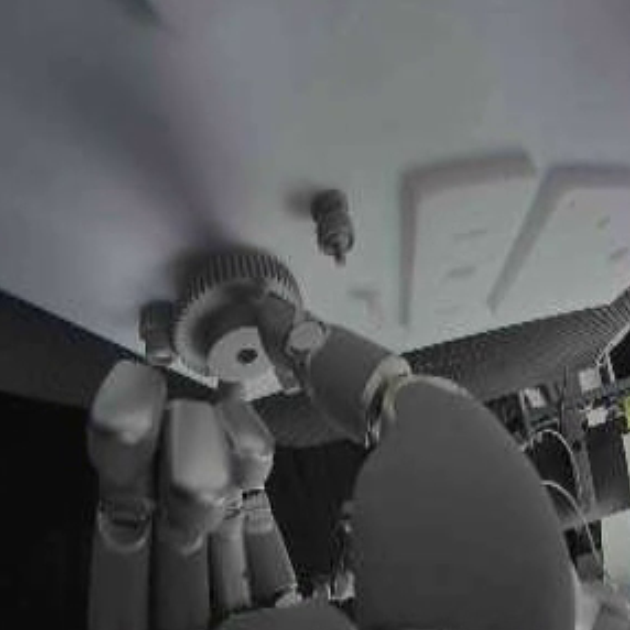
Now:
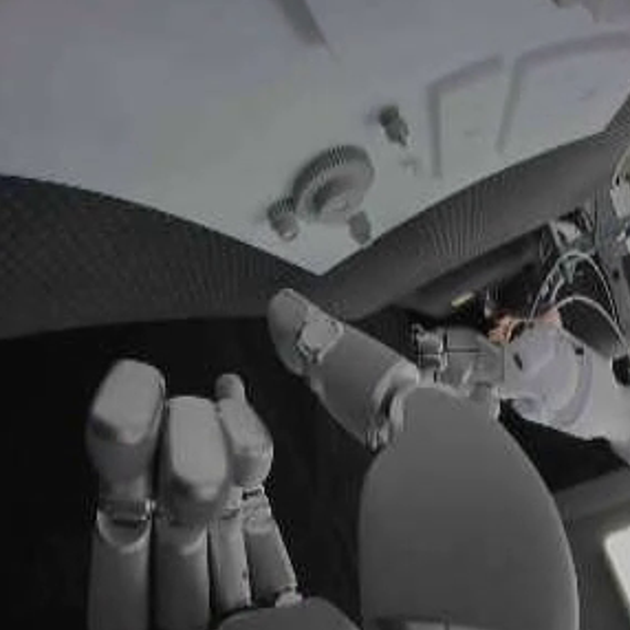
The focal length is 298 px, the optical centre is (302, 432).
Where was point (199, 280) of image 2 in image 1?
[75, 374]
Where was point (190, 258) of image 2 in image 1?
[53, 347]
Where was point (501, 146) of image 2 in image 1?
[496, 298]
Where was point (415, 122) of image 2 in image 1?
[372, 227]
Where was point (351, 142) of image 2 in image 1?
[261, 241]
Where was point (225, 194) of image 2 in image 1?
[68, 279]
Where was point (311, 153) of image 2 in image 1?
[194, 242]
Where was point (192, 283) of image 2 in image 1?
[67, 374]
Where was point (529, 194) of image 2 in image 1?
[511, 362]
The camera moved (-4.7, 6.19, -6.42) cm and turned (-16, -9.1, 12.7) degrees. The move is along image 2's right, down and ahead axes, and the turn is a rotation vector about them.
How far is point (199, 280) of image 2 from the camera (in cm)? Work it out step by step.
In image 1: (75, 374)
Lens distortion: too large to triangulate
Depth by eye ≈ 25.3 cm
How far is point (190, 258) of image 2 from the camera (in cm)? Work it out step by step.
In image 1: (53, 347)
Lens distortion: too large to triangulate
Depth by eye ≈ 21.3 cm
